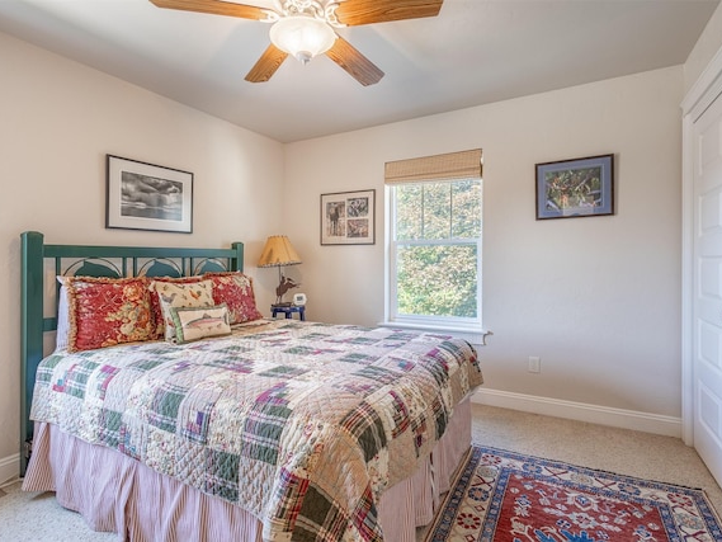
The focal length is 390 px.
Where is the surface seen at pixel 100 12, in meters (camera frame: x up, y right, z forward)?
(1.34, -1.34, 2.06)

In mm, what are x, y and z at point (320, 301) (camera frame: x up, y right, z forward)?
(-318, -421, 4088)

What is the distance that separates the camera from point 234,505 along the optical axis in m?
1.37

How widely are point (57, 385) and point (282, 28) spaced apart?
6.70 ft

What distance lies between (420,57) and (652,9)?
124 centimetres

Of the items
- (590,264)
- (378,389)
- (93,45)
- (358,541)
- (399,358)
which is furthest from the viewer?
(590,264)

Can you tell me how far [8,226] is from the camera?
2.25m

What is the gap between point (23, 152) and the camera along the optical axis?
231 centimetres

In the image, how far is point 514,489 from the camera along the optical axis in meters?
2.04

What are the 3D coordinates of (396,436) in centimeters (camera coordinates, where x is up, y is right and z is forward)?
(-62, 13, 145)

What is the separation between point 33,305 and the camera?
225 cm

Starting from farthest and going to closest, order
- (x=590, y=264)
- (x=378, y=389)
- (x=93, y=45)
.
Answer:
(x=590, y=264)
(x=93, y=45)
(x=378, y=389)

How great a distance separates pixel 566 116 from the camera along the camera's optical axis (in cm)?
293

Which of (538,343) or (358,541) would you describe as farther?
(538,343)

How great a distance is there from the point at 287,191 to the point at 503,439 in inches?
124

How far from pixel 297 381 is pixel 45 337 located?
180 cm

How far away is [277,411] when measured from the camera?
1.33 m

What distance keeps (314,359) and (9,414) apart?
5.97 ft

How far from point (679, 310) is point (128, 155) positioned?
156 inches

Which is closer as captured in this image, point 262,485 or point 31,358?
point 262,485

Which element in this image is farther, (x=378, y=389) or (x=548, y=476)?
(x=548, y=476)

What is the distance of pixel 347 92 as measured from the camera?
117 inches

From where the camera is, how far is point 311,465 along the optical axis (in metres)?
1.16
